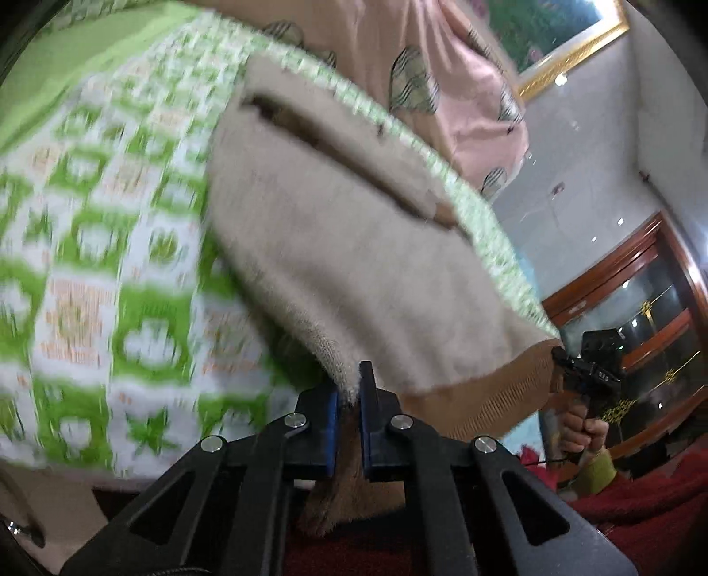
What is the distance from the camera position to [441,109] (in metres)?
0.673

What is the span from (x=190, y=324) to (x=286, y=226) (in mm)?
104

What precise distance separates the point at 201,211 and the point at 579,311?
261.8 centimetres

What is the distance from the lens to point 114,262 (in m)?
0.105

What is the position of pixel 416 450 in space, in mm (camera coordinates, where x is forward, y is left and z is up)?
(66, -19, -43)

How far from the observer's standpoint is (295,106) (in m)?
0.276

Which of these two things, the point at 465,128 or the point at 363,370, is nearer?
the point at 363,370

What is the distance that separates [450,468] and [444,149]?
0.964 meters

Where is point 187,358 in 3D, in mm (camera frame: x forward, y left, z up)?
(119, 82, -31)

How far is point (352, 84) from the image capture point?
1.830 ft

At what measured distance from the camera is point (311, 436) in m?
0.075

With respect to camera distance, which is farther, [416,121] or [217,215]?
[416,121]

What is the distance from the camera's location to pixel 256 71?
0.939ft

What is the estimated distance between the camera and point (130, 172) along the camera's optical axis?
0.423 ft

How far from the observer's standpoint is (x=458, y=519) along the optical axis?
41mm

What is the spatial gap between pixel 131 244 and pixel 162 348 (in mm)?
63

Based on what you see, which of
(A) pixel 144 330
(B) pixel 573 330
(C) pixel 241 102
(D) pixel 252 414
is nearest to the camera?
(A) pixel 144 330
